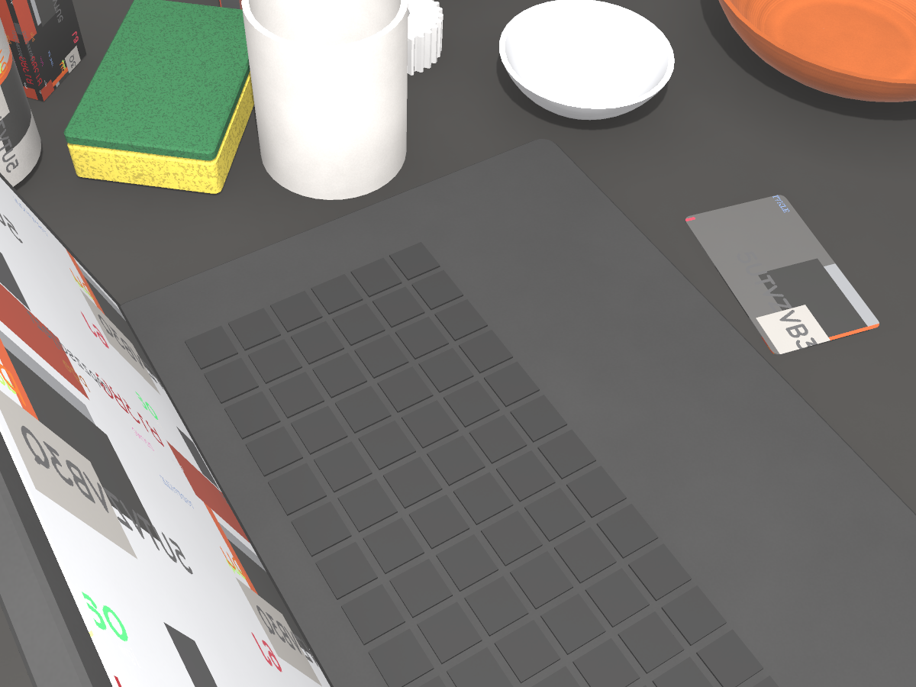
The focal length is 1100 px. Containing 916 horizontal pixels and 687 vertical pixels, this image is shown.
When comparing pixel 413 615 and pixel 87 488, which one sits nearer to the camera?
pixel 87 488

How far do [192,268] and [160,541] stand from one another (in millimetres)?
244

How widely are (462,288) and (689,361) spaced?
10.0 cm

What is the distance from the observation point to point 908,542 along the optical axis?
402 millimetres

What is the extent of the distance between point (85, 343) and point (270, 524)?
0.342ft

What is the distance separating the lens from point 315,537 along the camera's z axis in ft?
1.283

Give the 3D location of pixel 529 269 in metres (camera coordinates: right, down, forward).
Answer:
(0.031, -0.032, 0.476)

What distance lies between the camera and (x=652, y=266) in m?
0.481

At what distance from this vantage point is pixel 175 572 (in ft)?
0.829

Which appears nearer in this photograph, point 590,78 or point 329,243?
point 329,243

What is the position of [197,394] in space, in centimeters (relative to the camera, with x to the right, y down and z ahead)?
(-10.2, 2.0, 42.8)

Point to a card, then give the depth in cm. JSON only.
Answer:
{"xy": [781, 275], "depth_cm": 49.6}

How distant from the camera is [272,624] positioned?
323 millimetres

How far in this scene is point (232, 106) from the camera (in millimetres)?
511

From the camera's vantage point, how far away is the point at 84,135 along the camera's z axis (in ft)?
1.617

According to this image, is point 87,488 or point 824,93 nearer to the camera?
point 87,488

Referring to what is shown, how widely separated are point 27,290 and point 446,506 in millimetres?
171

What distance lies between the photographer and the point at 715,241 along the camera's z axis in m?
0.507
